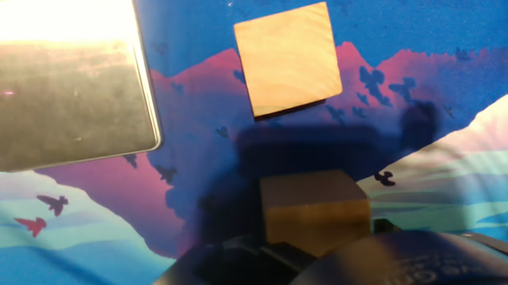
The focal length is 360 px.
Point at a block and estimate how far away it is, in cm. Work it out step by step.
Position in the image: (284, 39)
Edge pixels: (243, 71), (334, 48)
Size in pixels = √((334 − 243)² + (71 − 48)²) = 94 px
True size ≈ 4.8 cm
Distance from the camera = focal length × true size ÷ size in pixels = 360 × 4.8 ÷ 94 = 18.4 cm
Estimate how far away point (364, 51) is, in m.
0.24
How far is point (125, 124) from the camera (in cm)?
22.5
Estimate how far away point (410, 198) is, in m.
0.26
